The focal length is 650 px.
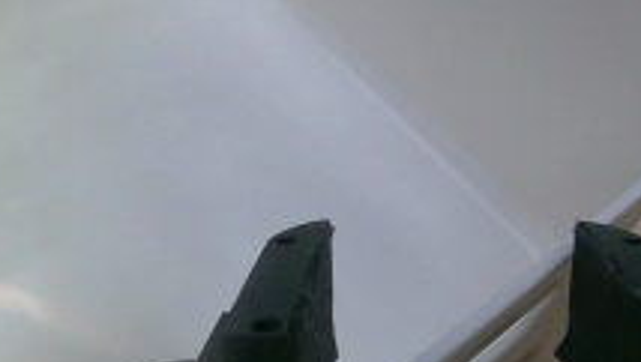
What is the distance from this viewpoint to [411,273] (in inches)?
8.44

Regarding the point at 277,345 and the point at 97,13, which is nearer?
the point at 277,345

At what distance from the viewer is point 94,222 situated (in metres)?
0.230

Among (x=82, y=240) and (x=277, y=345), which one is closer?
(x=277, y=345)

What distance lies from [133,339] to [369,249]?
0.080m

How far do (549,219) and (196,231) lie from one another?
12.0 centimetres

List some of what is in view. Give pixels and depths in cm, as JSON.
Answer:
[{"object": "bin", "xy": [133, 148], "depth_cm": 25.1}]

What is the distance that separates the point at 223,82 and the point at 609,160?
0.509 feet

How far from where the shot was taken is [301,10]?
0.297 m

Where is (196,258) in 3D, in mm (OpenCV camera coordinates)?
(-40, 26, 220)

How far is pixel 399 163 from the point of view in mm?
245

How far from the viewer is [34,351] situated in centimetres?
20.0

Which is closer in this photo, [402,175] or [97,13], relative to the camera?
[402,175]

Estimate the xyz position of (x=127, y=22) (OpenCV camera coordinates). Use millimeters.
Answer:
(-81, -67, 296)

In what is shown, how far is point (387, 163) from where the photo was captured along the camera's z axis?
24.5 cm

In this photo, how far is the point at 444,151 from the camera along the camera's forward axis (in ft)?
0.805

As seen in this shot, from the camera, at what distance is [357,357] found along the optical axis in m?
0.195

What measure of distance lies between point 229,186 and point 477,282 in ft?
0.310
